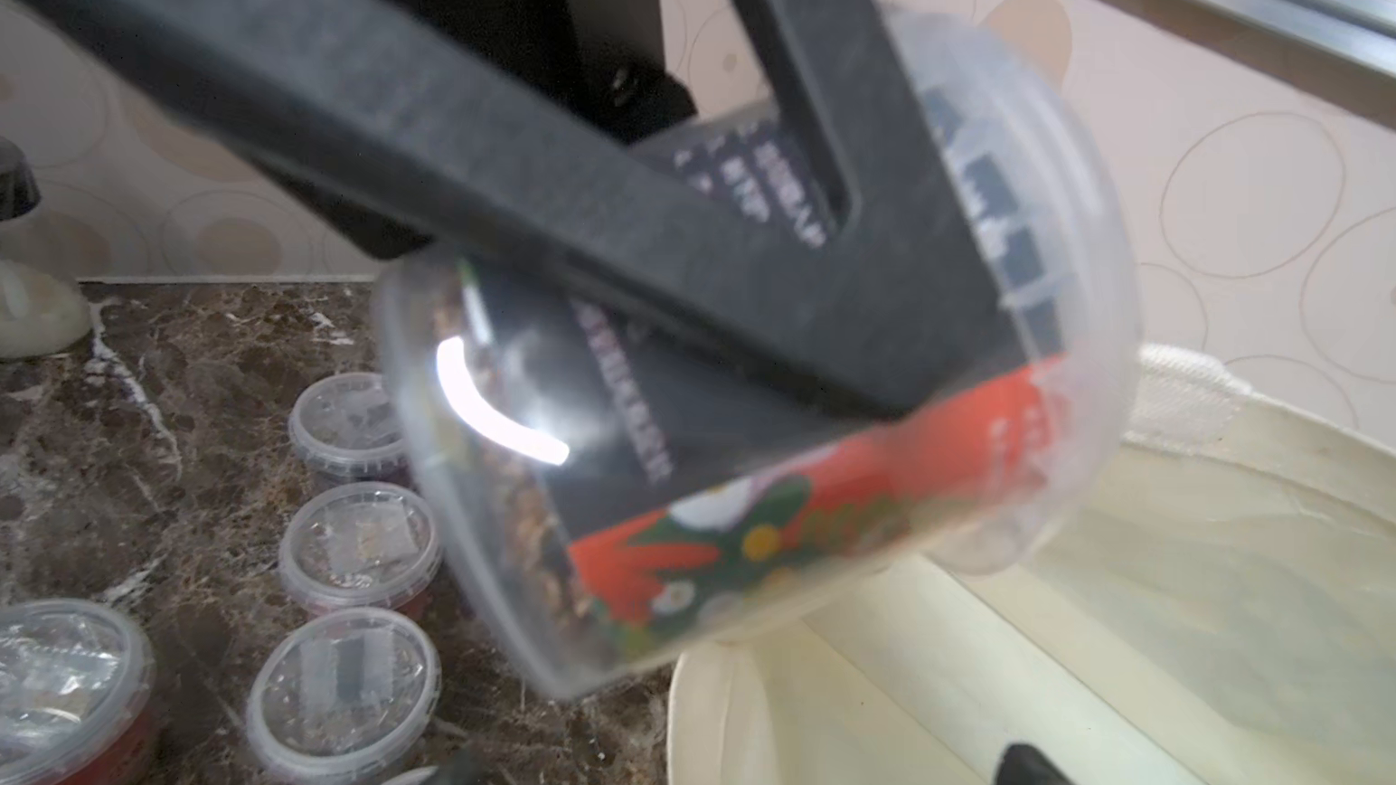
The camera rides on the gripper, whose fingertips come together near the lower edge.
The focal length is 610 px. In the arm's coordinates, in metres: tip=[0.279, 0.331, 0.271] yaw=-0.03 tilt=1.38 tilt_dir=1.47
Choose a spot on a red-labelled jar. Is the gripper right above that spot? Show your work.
Red-labelled jar: at (23, 696)
Going straight down, the gripper lands at: (743, 780)
Error right in the picture ≈ -0.208 m
Error up in the picture ≈ 0.073 m
Picture right, in the arm's axes = (cos(yaw), sin(yaw)) = (cos(-0.03), sin(-0.03)) = (1.000, -0.030)
Picture up, in the arm's axes = (-sin(yaw), cos(yaw)) = (0.030, 1.000)
Move = error right × picture right + error up × picture up = -0.208 × (1.000, -0.030) + 0.073 × (0.030, 1.000) = (-0.206, 0.079) m
Target = tip + move = (0.279, 0.331) + (-0.206, 0.079) = (0.073, 0.410) m
Distance to move = √((-0.206)² + 0.079²) = 0.221 m
Lined up (within 0.02 m)? 0.221 ≥ 0.02, so no
